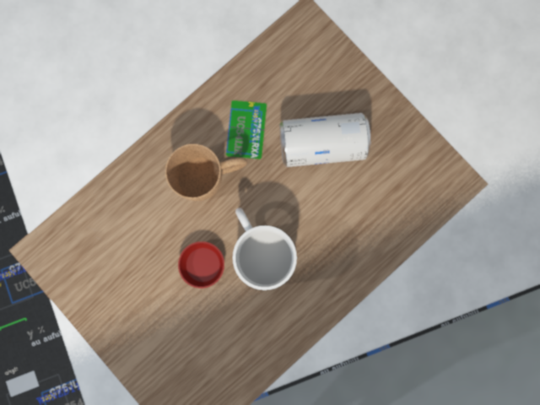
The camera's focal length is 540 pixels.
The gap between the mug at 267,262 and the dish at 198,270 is 1.7 centimetres.
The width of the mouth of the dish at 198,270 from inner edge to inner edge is 6.2 centimetres.
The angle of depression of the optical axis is 84 deg.
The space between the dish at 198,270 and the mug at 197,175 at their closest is 5.8 centimetres.
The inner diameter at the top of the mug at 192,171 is 7.2 centimetres.
